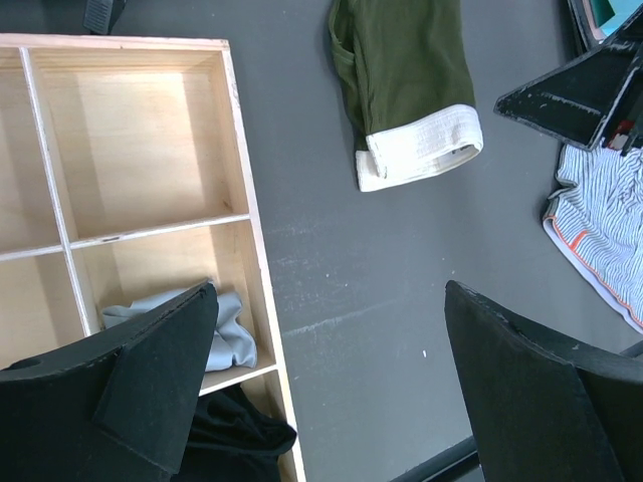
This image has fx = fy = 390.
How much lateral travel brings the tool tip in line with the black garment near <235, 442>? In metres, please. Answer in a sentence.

With respect to the gripper tips, the lateral displacement of the black garment near <235, 442> is 0.063 m to the left.

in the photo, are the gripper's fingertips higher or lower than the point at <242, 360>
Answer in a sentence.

The gripper's fingertips are higher in the photo.

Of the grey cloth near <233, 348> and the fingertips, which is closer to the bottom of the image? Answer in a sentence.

The grey cloth near <233, 348> is closer to the bottom edge than the fingertips.

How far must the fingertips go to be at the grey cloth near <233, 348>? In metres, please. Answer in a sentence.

The grey cloth near <233, 348> lies roughly 0.152 m from the fingertips.

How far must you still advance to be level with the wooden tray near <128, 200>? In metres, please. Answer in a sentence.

The remaining forward travel before the fingers are even with the wooden tray is 0.113 m.

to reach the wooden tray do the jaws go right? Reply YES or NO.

NO

